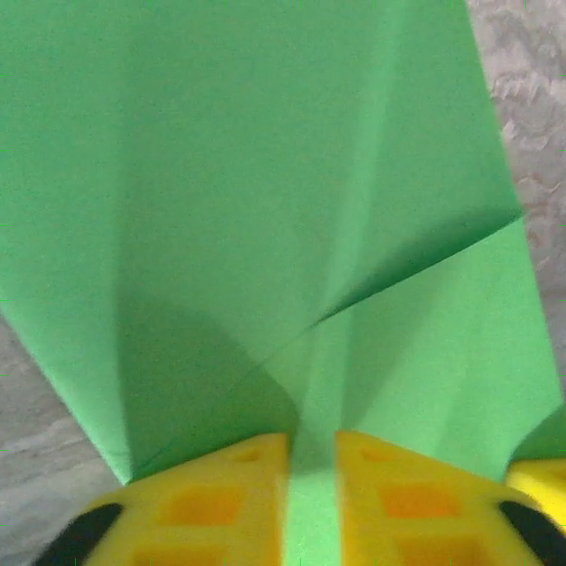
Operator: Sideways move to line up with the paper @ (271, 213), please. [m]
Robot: 0.006 to the left
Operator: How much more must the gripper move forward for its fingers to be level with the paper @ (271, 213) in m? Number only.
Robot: 0.009
